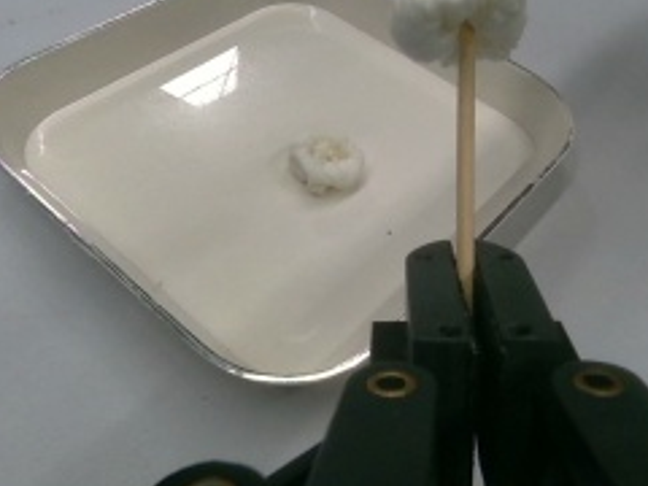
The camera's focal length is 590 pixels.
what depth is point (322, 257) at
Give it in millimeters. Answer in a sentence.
The scene depth at point (322, 257) is 177 mm.
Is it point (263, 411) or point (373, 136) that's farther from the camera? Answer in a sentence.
Of point (263, 411) and point (373, 136), the one farther from the camera is point (373, 136).
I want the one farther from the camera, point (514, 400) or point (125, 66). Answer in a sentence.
Between point (514, 400) and point (125, 66), the more distant from the lens is point (125, 66).
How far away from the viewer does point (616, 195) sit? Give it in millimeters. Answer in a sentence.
From the viewpoint of this photo, point (616, 195) is 197 mm away.
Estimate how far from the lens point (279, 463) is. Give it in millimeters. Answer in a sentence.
In camera coordinates, point (279, 463) has a depth of 143 mm.
